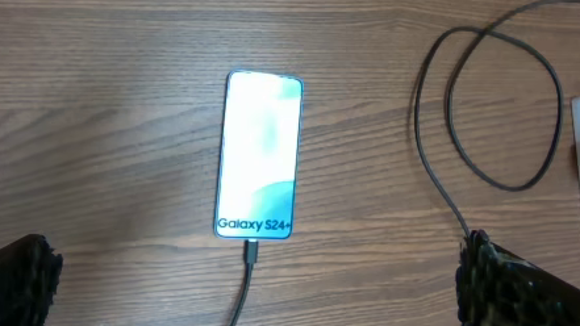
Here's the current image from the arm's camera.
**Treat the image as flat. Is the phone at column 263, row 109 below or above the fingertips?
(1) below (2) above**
2

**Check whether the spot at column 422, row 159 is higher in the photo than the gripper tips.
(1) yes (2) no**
1

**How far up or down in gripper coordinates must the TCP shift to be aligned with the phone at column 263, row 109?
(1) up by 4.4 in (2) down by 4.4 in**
2

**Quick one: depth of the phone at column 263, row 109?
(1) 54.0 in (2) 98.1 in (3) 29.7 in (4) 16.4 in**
4

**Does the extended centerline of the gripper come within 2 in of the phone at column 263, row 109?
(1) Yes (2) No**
2

